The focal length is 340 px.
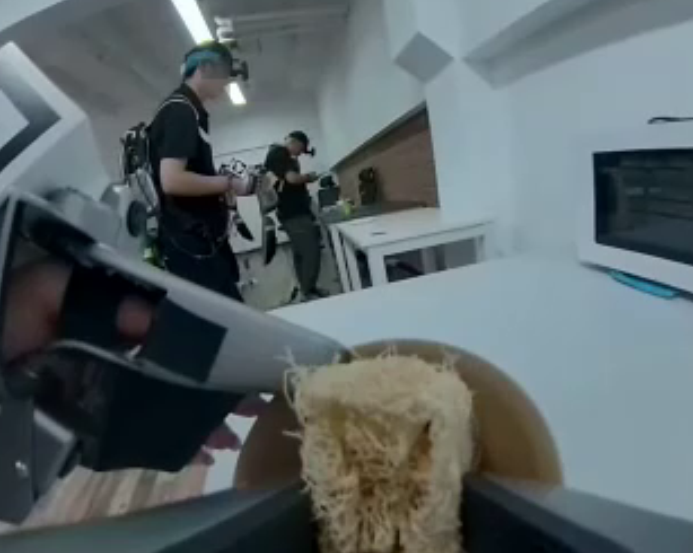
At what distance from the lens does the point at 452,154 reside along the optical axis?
162.7 cm

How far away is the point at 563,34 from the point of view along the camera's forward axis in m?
0.932

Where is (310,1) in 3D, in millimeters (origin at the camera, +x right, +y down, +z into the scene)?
(-423, -2738, 2949)

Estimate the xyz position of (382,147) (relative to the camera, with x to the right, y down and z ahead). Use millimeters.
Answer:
(353, -1331, 3413)

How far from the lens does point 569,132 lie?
1.032m

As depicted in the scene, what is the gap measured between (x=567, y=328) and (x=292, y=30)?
13.331 ft

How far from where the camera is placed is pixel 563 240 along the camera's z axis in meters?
1.179

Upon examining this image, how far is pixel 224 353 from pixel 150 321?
2.5 cm

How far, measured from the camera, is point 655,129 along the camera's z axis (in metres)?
0.353

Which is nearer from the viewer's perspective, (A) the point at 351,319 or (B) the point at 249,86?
(A) the point at 351,319

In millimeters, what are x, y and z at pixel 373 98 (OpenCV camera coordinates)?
(215, -1612, 2911)

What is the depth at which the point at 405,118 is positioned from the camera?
246.1 centimetres

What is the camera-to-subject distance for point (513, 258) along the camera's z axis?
719 mm

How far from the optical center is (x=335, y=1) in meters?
2.945

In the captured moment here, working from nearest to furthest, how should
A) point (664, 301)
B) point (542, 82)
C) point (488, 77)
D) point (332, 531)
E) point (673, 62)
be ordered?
point (332, 531)
point (664, 301)
point (673, 62)
point (542, 82)
point (488, 77)

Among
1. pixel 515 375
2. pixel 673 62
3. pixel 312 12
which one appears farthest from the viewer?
pixel 312 12

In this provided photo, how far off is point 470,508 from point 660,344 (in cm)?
38.0

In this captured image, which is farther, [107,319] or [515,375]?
[515,375]

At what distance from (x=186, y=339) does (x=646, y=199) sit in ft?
1.945

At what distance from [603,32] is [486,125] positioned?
68.9 centimetres

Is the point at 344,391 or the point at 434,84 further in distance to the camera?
the point at 434,84

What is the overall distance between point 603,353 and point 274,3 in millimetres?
3978

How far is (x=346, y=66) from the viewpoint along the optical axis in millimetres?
3549
